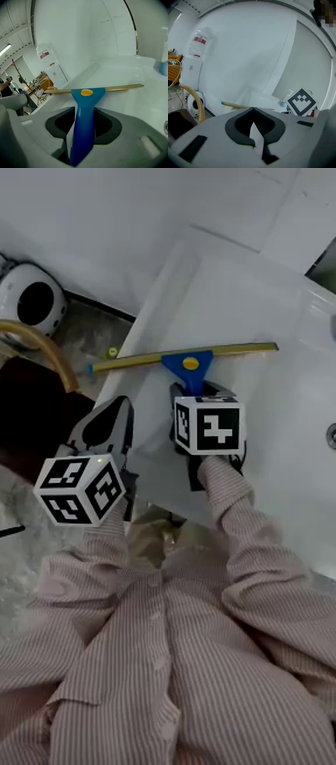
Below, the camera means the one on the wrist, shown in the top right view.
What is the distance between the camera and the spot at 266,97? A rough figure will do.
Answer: approx. 46 centimetres
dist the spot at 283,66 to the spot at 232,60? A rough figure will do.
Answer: approx. 53 centimetres
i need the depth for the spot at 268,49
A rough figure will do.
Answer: approx. 42 centimetres
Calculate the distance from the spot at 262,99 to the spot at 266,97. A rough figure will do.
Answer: approx. 6 centimetres
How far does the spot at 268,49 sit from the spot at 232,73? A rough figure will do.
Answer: approx. 44 centimetres
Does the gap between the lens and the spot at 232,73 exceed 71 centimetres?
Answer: nope
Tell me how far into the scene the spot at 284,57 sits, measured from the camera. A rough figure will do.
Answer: approx. 41 centimetres
